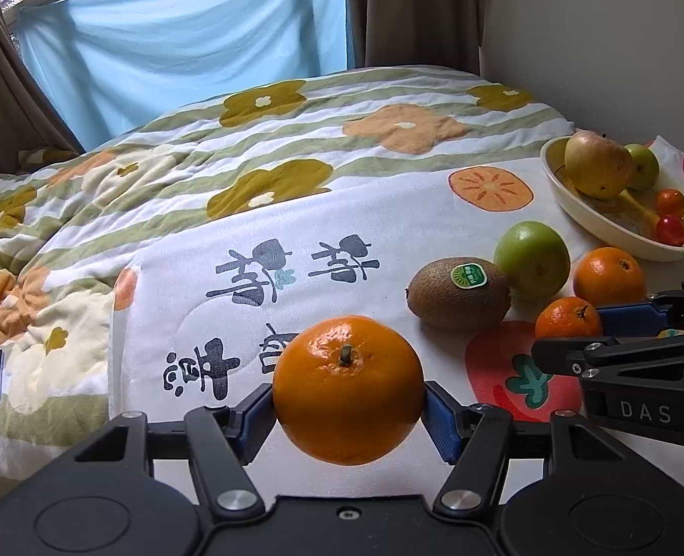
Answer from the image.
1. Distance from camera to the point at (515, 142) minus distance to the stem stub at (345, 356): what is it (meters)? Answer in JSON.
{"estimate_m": 0.666}
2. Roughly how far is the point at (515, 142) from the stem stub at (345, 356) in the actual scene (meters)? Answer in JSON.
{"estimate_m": 0.856}
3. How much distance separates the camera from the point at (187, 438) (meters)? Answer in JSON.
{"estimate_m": 0.084}
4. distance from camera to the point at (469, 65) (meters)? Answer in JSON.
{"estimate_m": 1.352}
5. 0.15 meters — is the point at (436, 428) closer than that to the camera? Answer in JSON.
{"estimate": true}
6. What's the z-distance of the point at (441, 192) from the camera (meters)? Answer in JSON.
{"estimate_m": 0.346}
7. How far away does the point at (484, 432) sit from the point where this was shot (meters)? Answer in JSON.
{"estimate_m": 0.085}
